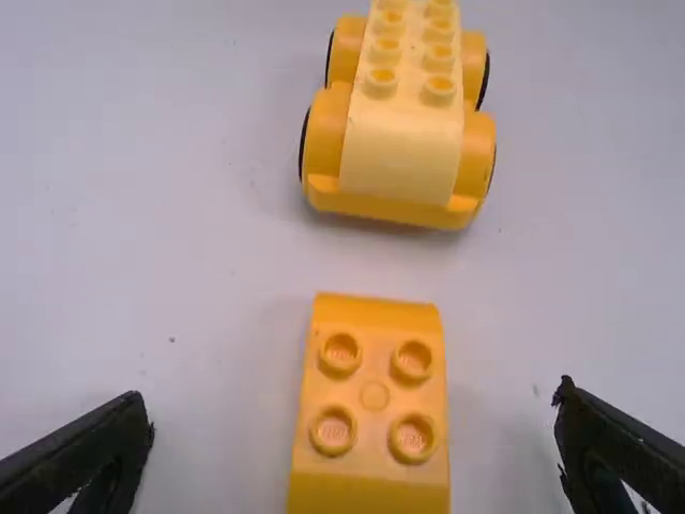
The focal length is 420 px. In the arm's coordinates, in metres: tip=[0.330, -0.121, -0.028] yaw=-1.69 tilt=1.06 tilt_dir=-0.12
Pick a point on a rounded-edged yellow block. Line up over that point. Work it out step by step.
Rounded-edged yellow block: pixel (374, 456)
Where the gripper would land: (353, 412)
Error right in the image ≈ 0.004 m
Error up in the image ≈ -0.012 m
Image right, in the arm's axes = (cos(yaw), sin(yaw)) = (cos(-1.69), sin(-1.69)) = (-0.119, -0.993)
Image up, in the arm's axes = (-sin(yaw), cos(yaw)) = (0.993, -0.119)
Move = error right × image right + error up × image up = 0.004 × (-0.119, -0.993) + (-0.012) × (0.993, -0.119) = (-0.012, -0.003) m
Goal = tip + move = (0.330, -0.121) + (-0.012, -0.003) = (0.318, -0.124) m
Length of the move = √((-0.012)² + (-0.003)²) = 0.012 m
Lined up before moving (within 0.02 m)? 0.012 < 0.02, so yes
